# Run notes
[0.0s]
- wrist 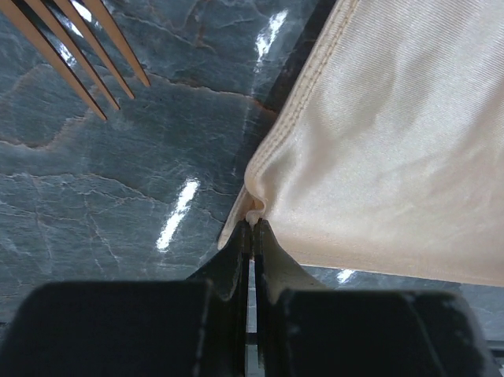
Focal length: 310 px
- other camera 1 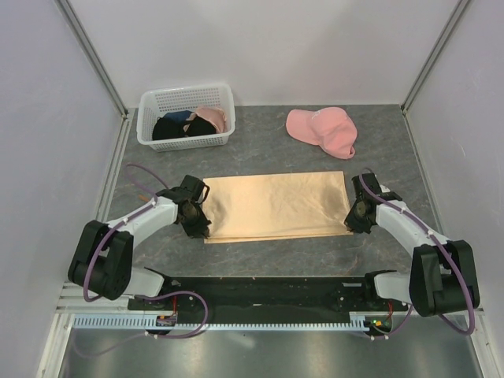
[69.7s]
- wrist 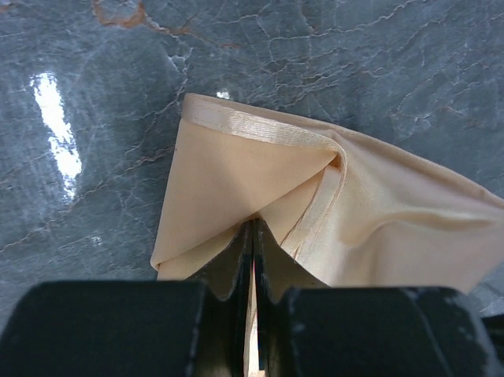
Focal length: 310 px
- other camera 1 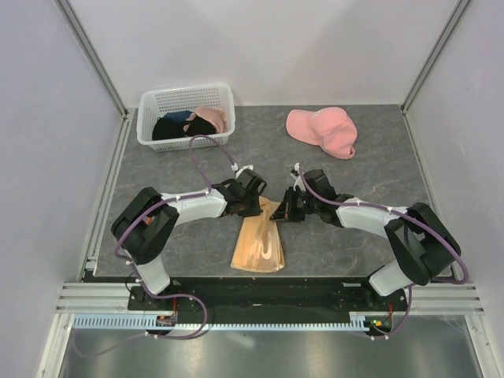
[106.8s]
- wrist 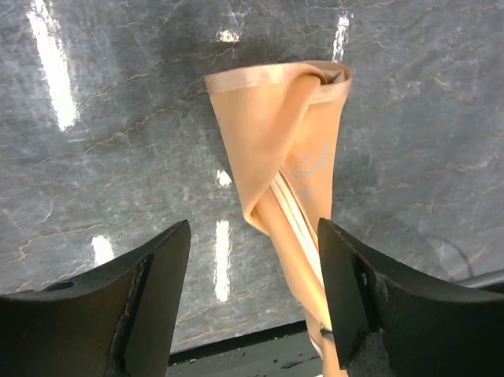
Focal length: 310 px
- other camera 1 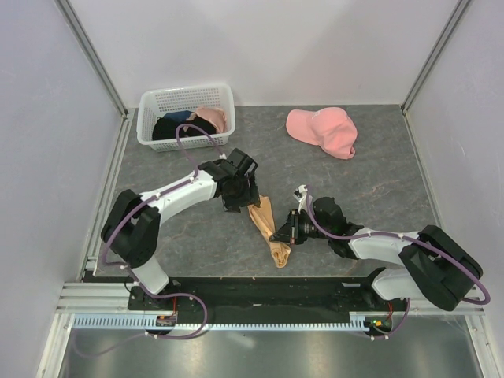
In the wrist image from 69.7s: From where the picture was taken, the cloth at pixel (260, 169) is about 5.2 inches away.
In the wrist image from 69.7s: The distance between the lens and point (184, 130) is 4.9 inches.
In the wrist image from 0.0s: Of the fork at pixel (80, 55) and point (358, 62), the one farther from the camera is point (358, 62).
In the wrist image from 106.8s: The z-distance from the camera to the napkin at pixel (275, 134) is 6.0 inches.
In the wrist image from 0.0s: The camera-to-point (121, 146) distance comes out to 4.4 inches.
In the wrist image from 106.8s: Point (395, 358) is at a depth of 2.7 inches.
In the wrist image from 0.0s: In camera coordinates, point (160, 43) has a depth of 3.6 inches.
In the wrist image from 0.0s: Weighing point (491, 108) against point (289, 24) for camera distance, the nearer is point (289, 24).
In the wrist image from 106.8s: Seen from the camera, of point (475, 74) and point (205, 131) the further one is point (475, 74).
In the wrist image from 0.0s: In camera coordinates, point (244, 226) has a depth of 5.4 inches.
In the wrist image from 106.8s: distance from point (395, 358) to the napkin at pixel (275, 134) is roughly 4.2 inches
